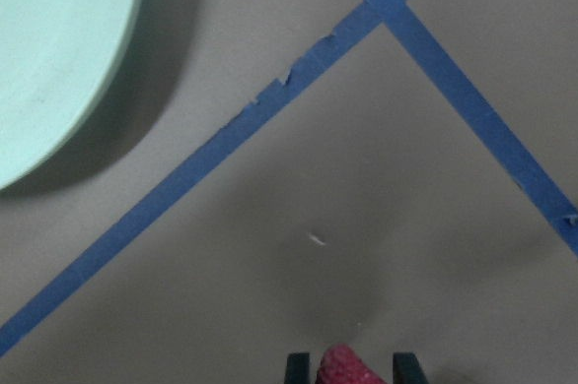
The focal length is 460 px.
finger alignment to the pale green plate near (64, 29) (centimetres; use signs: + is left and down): [10, -13]
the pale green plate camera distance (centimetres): 16
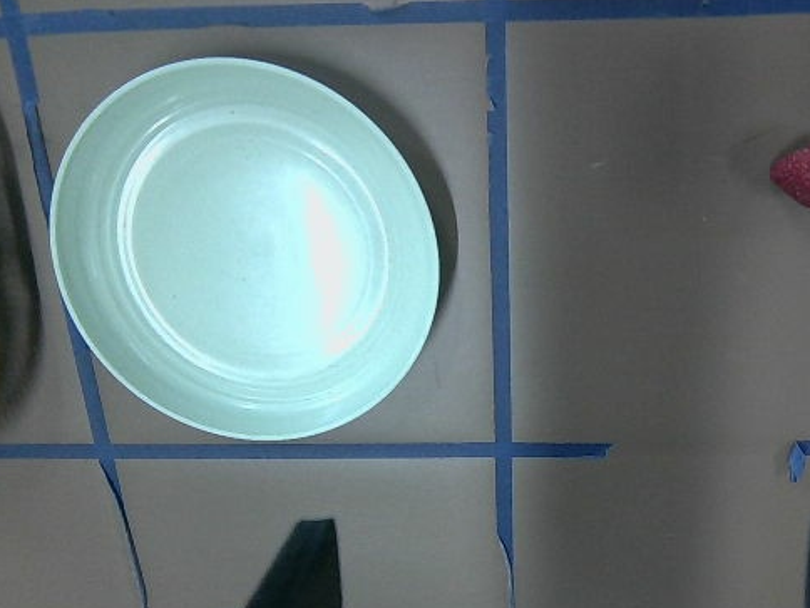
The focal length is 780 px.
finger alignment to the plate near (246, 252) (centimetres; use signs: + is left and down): [16, -3]
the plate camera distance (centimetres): 41
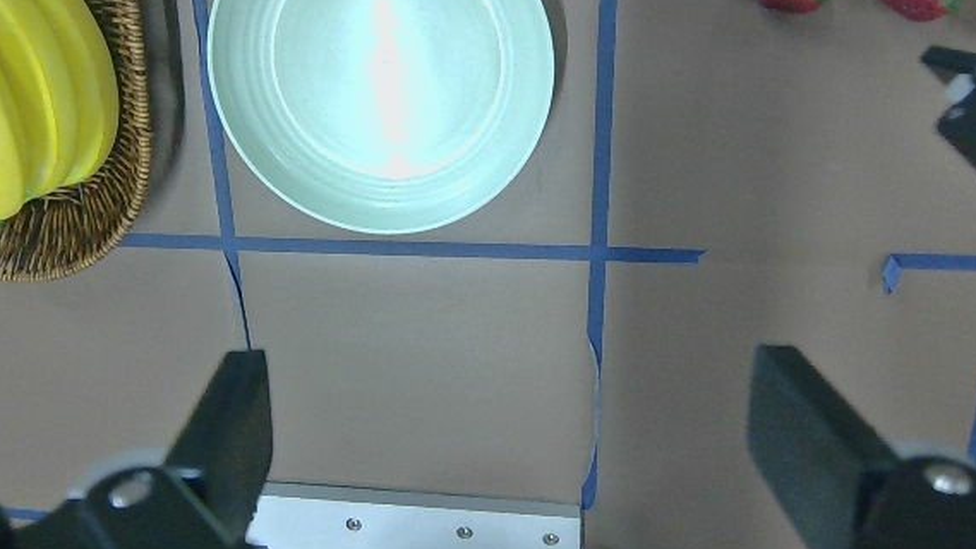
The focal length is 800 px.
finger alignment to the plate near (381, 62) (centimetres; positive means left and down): [6, -4]
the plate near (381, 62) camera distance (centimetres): 47
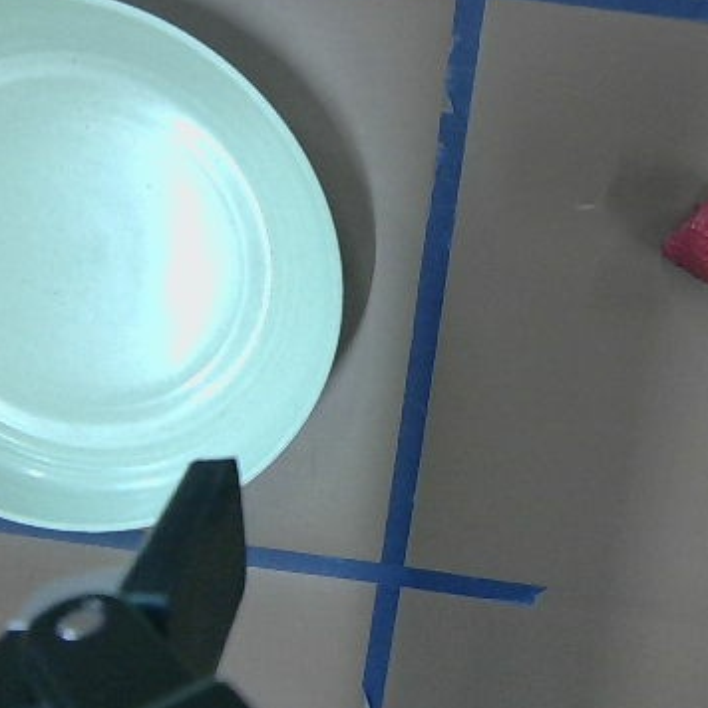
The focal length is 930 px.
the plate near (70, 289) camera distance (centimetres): 34
